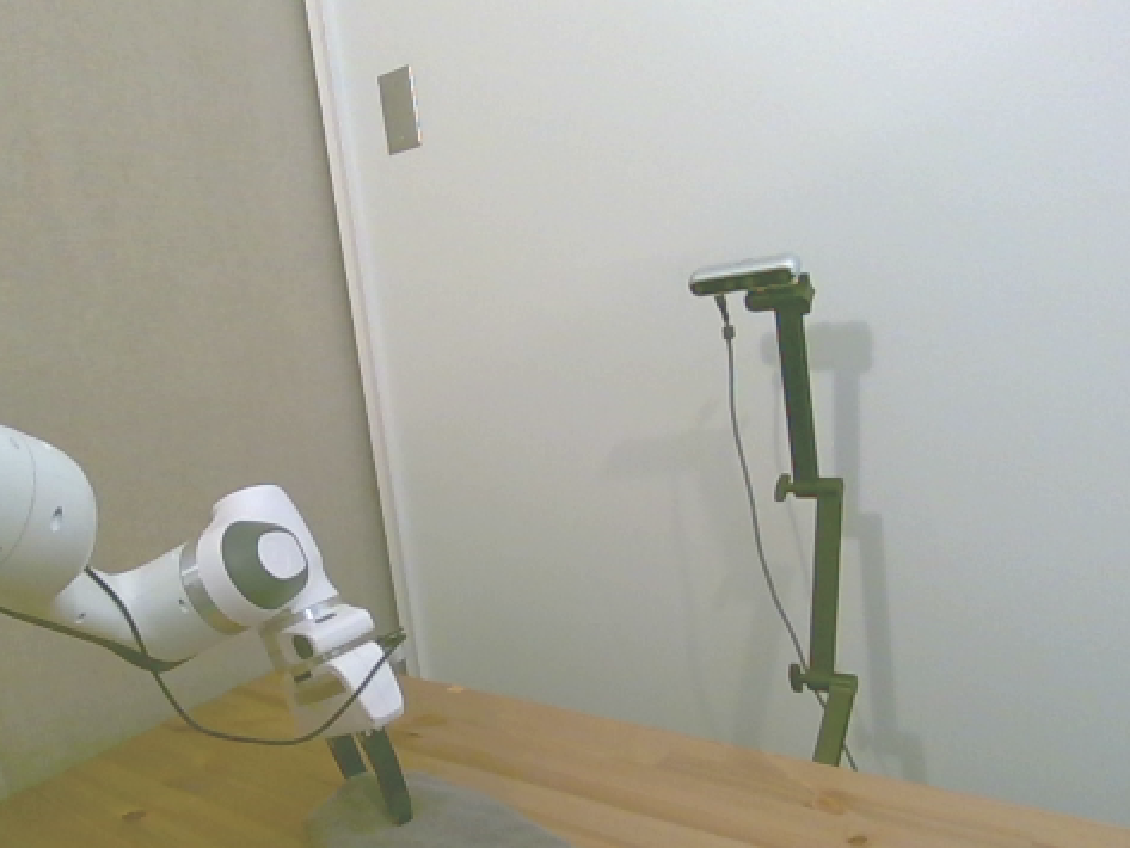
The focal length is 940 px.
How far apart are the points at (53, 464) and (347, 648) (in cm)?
32.2
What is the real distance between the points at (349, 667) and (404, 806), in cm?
15.2
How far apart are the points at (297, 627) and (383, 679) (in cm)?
10.2
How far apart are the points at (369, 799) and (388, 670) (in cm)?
17.7
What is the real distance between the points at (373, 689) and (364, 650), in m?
0.036
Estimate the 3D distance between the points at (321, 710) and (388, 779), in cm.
10.1
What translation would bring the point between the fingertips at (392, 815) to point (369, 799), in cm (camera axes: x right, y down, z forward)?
-2.6, -0.9, 2.9
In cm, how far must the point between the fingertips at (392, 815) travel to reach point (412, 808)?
4.2
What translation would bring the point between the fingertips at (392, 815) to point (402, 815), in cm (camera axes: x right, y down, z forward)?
1.1, -1.1, -4.0
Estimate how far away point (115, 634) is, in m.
0.812
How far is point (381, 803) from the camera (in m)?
0.956
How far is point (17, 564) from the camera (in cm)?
60.6
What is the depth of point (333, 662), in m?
0.841
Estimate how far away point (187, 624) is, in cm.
81.9
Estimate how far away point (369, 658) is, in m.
0.848
